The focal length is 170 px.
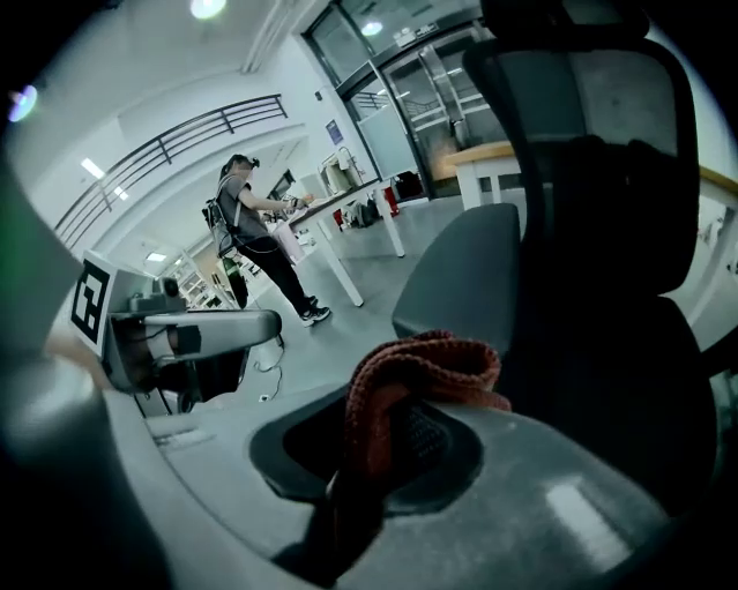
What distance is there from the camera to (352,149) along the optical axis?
8.639ft

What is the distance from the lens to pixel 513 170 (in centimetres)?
29.1

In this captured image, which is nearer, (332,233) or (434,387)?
(434,387)

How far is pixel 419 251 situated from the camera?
161.1 cm

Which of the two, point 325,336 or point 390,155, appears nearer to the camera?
point 325,336

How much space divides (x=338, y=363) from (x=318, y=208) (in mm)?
933

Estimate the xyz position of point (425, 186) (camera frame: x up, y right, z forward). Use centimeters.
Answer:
(190.0, 98.0, 270.0)

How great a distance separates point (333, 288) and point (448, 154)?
2664mm

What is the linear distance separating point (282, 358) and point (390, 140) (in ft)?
11.719

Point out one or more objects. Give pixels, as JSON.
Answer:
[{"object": "person", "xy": [250, 225]}]

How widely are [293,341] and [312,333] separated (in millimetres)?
197

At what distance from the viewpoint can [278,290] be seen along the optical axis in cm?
266.1

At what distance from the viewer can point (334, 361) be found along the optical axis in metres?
1.034

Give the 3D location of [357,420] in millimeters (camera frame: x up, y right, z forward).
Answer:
(-61, -6, 73)

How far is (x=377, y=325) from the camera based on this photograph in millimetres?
1121

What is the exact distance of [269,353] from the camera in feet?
4.574

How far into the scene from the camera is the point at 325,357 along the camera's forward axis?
3.594 feet

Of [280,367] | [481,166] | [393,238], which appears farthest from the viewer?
[393,238]
